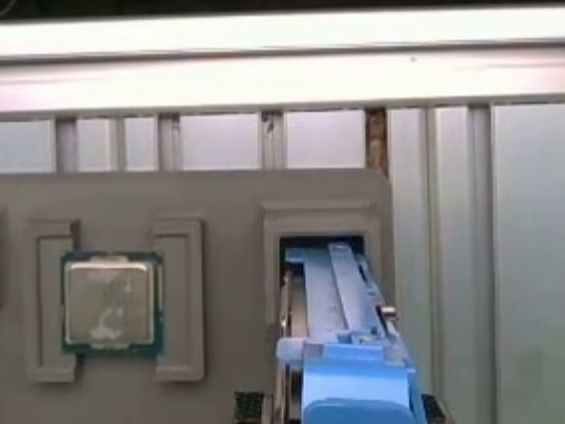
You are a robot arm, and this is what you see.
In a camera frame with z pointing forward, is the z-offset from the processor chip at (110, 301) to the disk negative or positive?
Negative.
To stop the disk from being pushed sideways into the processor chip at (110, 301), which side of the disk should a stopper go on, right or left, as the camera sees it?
Left.
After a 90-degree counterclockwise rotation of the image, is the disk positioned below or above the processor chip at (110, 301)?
Above.
